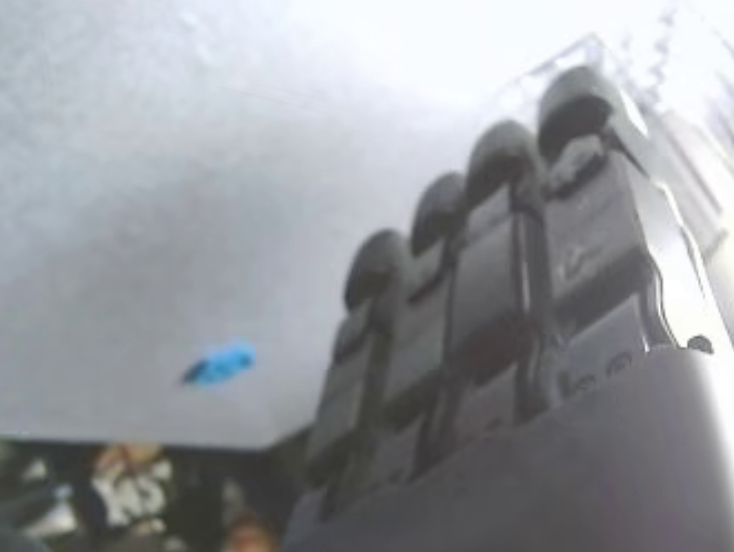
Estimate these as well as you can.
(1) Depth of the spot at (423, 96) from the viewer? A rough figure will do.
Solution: 14 in
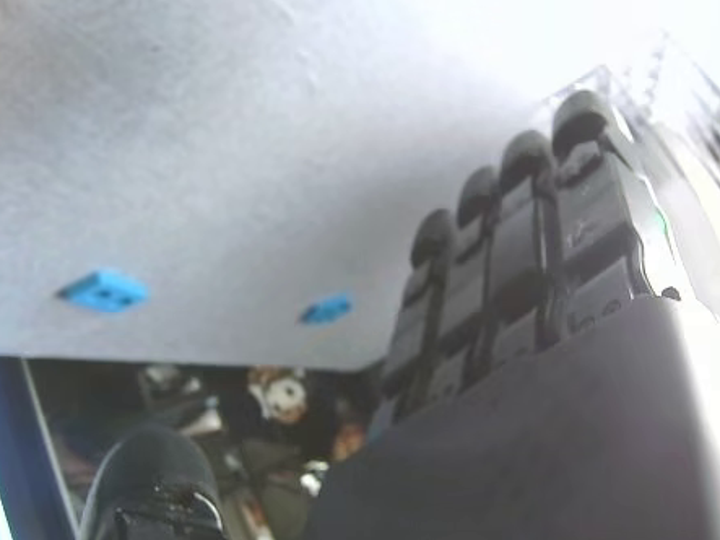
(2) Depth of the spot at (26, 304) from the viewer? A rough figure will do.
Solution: 13 in
